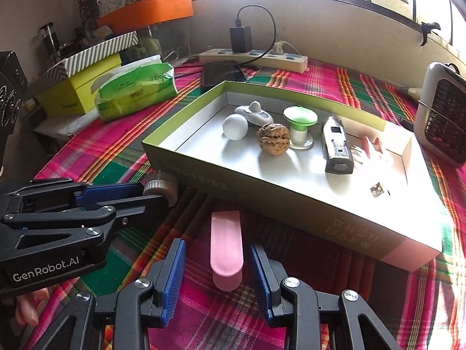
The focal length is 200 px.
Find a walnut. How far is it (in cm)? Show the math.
Location: (273, 136)
Edge pixels: (273, 123), (273, 155)
Span in the image = 155 − 123 = 32 px
Actual span ≈ 2.8 cm
Distance from the camera = focal length × actual span / span in the image = 200 × 2.8 / 32 = 17.5 cm
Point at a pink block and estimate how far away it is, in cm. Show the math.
Location: (225, 228)
Edge pixels: (210, 251), (242, 251)
Span in the image = 242 − 210 = 32 px
Actual span ≈ 1.7 cm
Distance from the camera = focal length × actual span / span in the image = 200 × 1.7 / 32 = 10.6 cm
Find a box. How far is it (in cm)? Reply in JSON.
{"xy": [335, 216], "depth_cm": 10.1}
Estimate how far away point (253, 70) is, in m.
0.357
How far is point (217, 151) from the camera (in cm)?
19.3
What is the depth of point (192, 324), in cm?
10.2
